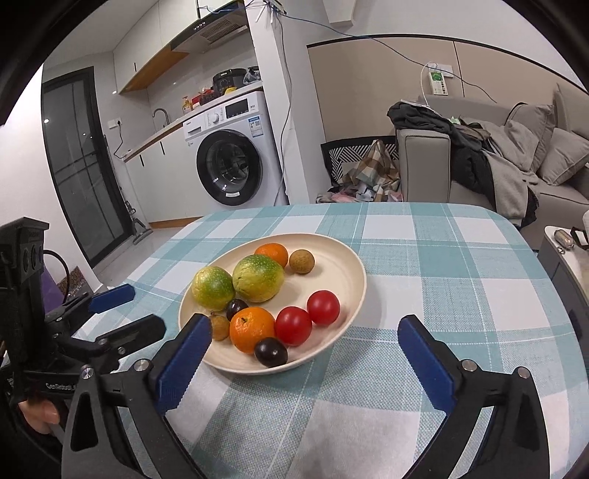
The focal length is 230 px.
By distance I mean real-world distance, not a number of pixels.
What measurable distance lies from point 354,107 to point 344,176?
507mm

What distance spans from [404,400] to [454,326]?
8.3 centimetres

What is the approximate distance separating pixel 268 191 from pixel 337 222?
95.4cm

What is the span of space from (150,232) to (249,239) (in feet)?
7.27

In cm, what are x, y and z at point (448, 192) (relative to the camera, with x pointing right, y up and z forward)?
(56.3, 24.5, 73.5)

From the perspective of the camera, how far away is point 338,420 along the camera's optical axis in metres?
0.12

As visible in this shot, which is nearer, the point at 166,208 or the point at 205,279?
the point at 205,279

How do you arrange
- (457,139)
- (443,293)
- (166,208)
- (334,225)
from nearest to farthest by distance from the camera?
(443,293)
(334,225)
(457,139)
(166,208)

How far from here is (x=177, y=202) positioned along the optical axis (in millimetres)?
1653

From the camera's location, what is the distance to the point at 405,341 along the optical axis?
9.8 cm

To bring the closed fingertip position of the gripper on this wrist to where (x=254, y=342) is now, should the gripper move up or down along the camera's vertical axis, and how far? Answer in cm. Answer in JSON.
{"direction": "down", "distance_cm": 3.1}

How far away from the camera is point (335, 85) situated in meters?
1.20

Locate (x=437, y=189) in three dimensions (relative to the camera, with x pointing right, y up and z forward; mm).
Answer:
(514, 256, 746)

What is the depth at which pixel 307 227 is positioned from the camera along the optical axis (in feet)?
1.20

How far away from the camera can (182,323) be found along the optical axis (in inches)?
7.58

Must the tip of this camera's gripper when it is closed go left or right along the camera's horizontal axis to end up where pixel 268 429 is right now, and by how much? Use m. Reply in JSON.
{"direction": "left", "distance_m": 0.028}

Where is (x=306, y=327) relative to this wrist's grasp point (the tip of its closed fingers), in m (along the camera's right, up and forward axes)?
(0.000, -0.020, 0.041)

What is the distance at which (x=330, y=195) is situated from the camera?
1412 millimetres

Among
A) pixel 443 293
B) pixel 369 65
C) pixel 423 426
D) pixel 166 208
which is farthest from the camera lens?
pixel 166 208

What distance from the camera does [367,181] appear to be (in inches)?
52.67

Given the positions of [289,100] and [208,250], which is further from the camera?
[289,100]

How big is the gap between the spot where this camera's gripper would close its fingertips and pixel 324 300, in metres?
0.06

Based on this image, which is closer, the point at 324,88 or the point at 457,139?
the point at 457,139

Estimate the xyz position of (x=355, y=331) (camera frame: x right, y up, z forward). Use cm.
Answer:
(4.4, -6.6, 18.5)

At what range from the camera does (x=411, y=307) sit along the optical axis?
0.19 m

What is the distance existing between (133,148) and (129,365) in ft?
8.14

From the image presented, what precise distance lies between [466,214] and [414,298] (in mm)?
223
